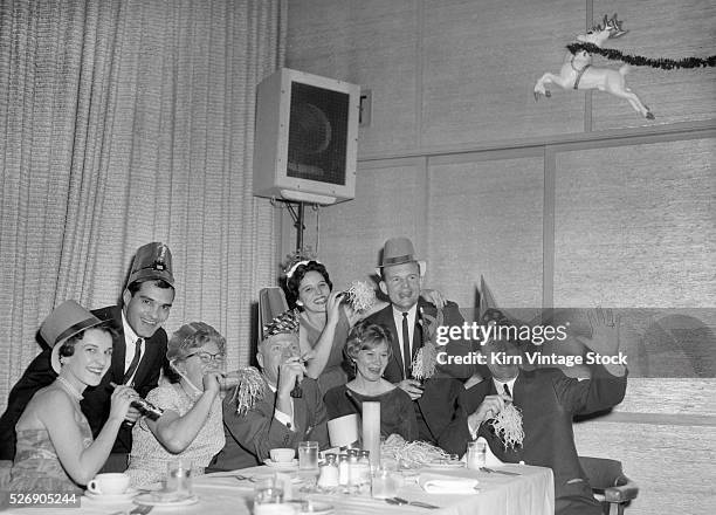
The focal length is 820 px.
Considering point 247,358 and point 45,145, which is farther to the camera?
point 247,358

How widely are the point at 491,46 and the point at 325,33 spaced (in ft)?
3.94

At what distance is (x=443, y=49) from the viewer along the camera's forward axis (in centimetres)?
496

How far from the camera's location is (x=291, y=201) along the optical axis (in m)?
5.24

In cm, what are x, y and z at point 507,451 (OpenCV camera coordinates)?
(59, 76, 320)

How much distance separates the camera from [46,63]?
3783mm

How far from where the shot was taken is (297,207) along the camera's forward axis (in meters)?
5.38

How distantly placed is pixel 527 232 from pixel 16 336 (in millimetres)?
2729

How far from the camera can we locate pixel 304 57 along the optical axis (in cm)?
549

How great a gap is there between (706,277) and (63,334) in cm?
317

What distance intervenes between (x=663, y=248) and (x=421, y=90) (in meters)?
1.72

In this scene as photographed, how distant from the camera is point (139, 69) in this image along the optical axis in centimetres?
432

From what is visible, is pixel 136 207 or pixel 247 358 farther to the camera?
pixel 247 358

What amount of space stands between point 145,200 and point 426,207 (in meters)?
1.67

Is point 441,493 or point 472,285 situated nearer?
point 441,493

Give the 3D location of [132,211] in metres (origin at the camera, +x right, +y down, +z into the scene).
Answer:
(-1.18, -0.24, 4.28)

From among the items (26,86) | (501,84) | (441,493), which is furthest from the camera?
(501,84)

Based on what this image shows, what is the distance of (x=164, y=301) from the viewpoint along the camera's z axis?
3346 mm

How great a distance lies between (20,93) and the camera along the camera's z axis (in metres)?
3.66

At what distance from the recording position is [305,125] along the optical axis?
489 cm

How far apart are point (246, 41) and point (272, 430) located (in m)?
2.87

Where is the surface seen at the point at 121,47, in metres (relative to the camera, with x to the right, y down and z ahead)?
(-1.20, -1.07, 4.14)

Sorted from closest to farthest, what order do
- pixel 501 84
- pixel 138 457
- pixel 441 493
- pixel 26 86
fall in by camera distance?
pixel 441 493 → pixel 138 457 → pixel 26 86 → pixel 501 84
